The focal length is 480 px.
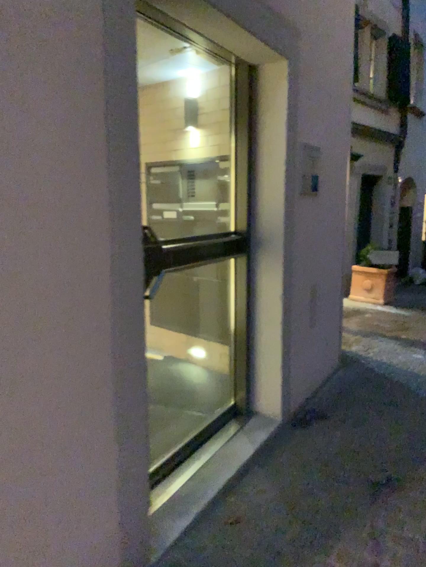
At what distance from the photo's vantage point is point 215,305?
2996 millimetres

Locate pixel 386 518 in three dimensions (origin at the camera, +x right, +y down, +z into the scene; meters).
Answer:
(0.76, 1.05, 2.09)

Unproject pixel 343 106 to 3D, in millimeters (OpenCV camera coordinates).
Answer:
(875, -1136, 3176)

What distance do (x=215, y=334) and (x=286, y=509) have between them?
1175 millimetres

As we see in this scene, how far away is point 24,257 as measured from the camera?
1.14m

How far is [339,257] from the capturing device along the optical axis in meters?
3.70

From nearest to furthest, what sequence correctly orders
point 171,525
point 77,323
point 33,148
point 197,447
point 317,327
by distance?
point 33,148
point 77,323
point 171,525
point 197,447
point 317,327

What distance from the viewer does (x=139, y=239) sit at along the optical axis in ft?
5.40

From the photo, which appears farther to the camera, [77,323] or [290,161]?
[290,161]

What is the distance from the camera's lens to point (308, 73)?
2.97 metres

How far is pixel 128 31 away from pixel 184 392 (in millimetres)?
2481

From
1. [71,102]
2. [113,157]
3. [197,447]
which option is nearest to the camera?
[71,102]

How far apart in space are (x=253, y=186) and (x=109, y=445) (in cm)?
172

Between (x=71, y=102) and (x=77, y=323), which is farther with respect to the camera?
(x=77, y=323)

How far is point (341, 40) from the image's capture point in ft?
10.3

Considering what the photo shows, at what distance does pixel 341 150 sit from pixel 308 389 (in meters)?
1.65

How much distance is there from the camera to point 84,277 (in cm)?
132

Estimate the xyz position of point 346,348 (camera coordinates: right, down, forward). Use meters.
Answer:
(1.32, 0.69, 4.70)

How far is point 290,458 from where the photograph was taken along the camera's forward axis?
2.55 metres

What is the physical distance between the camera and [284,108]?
102 inches

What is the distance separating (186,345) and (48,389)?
2810 mm

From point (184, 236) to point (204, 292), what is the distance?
0.72 metres

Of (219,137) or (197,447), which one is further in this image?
(219,137)
